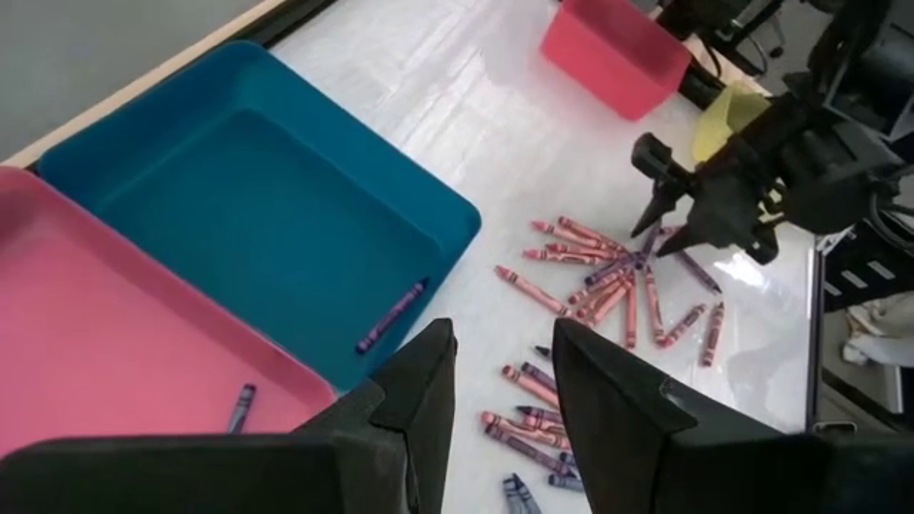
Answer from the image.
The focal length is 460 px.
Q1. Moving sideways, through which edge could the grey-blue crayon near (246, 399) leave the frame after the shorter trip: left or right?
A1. left

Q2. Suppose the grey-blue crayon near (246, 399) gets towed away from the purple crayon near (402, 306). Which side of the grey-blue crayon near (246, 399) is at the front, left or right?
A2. left

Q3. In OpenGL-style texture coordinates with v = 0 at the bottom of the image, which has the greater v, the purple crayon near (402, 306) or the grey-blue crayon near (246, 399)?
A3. the purple crayon

